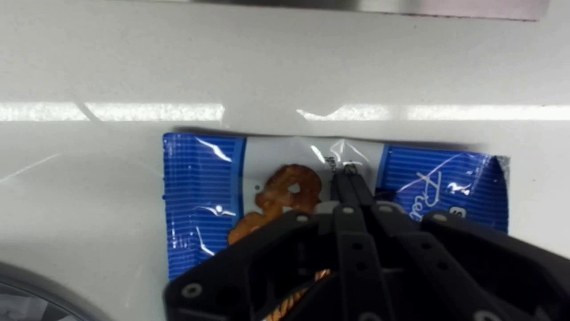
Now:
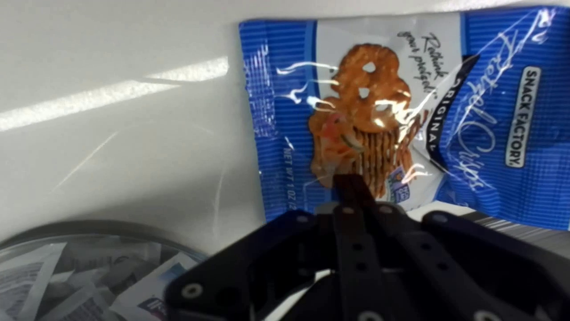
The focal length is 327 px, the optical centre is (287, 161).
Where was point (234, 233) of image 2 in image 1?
[147, 303]
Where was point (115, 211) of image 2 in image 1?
[4, 250]
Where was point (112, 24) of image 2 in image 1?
[63, 42]
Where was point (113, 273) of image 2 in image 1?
out of view
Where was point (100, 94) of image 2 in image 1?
[26, 112]
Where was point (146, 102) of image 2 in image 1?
[80, 133]
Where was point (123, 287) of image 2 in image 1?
out of view
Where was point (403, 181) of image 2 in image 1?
hidden
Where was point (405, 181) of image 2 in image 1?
hidden
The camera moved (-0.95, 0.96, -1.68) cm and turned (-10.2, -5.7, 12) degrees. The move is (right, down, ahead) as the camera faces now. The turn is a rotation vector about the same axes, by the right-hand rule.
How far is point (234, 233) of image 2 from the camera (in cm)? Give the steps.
Match in image 1: (147, 303)
Lens distortion: small
With the camera's turn undone = (147, 303) rotated by (10.2, 5.7, -12) degrees = (215, 255)
Shift in y = 255 − 233 = 22 px
Pixels from centre = 255 − 161 = 94 px
Depth = (focal length × move down − pixels from centre × move ahead) / shift = (327 × 0.96 − 94 × (-1.68)) / 22 = (313.92 − (-157.92)) / 22 = 471.84 / 22 = 21.4 cm
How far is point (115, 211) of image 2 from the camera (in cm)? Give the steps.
Match in image 1: (4, 250)
Lens distortion: small
With the camera's turn undone = (4, 250) rotated by (10.2, 5.7, -12) degrees = (82, 233)
Shift in x = 82 − 115 = -33 px
Pixels from centre = 82 − 287 = -205 px
Depth = (focal length × move right − pixels from centre × move ahead) / shift = (327 × (-0.95) − (-205) × (-1.68)) / (-33) = (-310.65 − 344.4) / (-33) = -655.05 / (-33) = 19.8 cm
